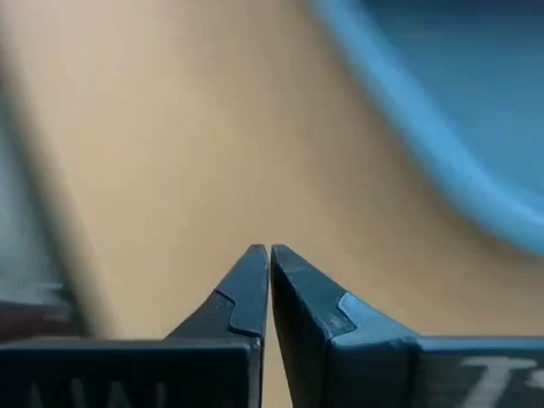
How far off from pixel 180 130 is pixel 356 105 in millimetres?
67

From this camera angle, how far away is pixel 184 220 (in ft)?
0.46

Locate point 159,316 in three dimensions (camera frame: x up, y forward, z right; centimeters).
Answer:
(-4.4, 14.0, -4.4)

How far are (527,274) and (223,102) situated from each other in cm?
11.6

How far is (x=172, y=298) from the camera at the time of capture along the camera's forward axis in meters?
0.14

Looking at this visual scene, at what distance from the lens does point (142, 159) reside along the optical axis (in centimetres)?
14.6

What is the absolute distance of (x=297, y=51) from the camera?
13.6 cm

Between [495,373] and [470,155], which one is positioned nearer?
[495,373]

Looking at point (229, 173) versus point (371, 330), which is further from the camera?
point (229, 173)

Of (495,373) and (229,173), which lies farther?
(229,173)

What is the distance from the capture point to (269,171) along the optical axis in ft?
0.44

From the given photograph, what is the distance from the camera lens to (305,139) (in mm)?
133

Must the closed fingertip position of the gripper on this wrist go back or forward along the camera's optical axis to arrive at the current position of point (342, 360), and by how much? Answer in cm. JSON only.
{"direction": "back", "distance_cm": 5.3}

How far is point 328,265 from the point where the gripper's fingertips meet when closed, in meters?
0.03

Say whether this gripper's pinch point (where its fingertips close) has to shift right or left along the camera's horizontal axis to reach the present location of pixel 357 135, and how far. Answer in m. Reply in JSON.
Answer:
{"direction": "right", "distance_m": 0.028}

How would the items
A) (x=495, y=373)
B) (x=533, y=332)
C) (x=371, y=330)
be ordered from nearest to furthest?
(x=495, y=373) → (x=371, y=330) → (x=533, y=332)

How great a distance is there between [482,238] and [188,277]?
101mm

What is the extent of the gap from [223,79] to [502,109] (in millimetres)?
95

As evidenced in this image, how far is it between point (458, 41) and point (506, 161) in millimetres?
42

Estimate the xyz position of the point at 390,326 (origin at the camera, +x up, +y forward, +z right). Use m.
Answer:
(-0.021, 0.063, 0.020)

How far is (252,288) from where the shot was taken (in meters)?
0.07

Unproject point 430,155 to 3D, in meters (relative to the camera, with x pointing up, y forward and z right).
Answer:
(0.015, 0.120, 0.049)

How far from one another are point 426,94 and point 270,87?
0.175 ft

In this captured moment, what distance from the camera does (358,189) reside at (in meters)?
0.13

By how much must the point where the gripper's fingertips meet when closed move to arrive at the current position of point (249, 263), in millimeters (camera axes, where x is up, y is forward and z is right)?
(4, -20, -6)

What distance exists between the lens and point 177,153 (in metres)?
0.14

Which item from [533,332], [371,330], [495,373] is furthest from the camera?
[533,332]
